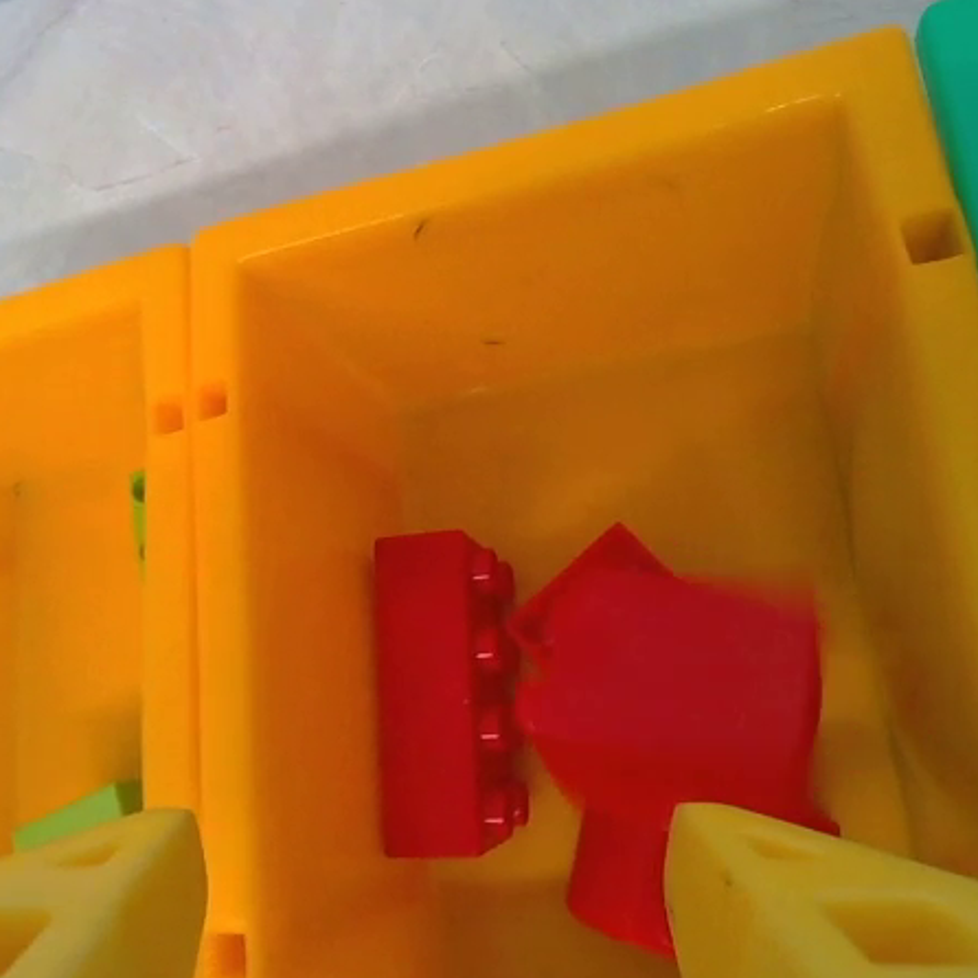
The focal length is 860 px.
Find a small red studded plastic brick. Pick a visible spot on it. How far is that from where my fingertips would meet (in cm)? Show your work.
Where the fingertips would meet: pixel (431, 852), depth ~ 9.3 cm
Small red studded plastic brick: pixel (455, 799), depth ~ 16.5 cm
Forward = object depth - fingertip depth = 16.5 - 9.3 = 7.2 cm
Right of the fingertips ~ 0.6 cm
Down from the fingertips ~ 1.7 cm
Distance = sqrt(forward**2 + right**2 + down**2) = sqrt(7.2**2 + 0.6**2 + 1.7**2) = 7.4 cm
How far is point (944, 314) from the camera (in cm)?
11.3
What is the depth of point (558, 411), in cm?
20.5
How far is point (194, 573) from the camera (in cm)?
14.4
